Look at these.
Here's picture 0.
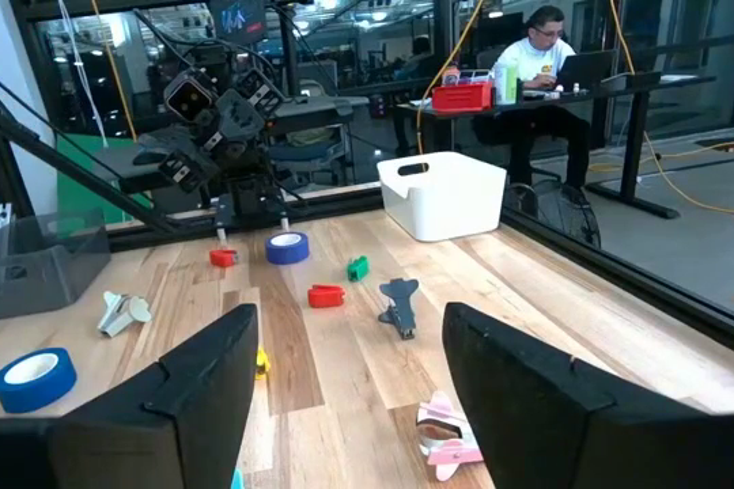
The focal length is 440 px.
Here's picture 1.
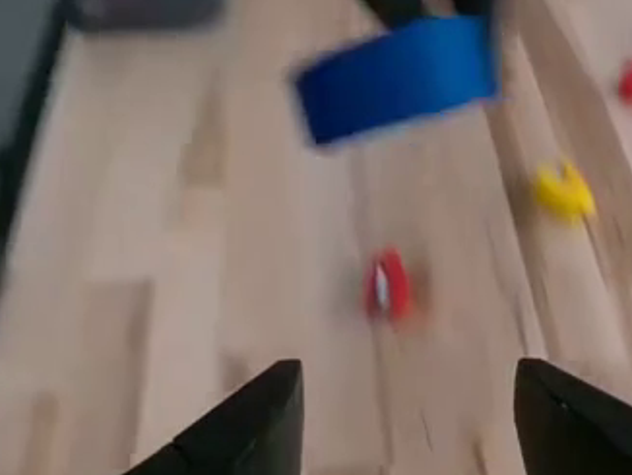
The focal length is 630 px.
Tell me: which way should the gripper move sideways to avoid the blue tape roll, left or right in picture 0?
Right.
